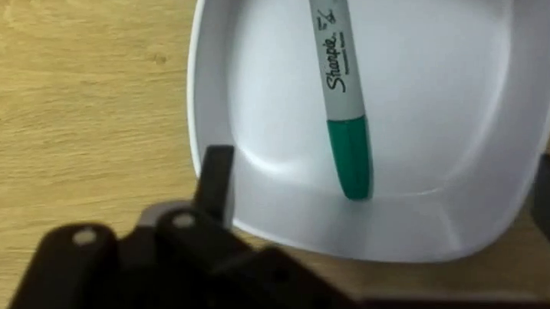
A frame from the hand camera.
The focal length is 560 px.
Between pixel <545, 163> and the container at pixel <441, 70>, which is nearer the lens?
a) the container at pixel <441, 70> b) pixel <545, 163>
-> b) pixel <545, 163>
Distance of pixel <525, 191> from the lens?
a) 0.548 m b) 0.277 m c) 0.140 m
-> b) 0.277 m
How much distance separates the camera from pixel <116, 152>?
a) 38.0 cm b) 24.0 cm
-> a) 38.0 cm
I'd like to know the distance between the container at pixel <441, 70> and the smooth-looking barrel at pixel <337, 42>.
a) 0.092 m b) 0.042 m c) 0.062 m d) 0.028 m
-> c) 0.062 m
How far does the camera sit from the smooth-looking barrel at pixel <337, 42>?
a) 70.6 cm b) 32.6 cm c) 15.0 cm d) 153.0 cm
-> b) 32.6 cm
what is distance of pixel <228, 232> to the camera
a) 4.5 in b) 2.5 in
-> a) 4.5 in
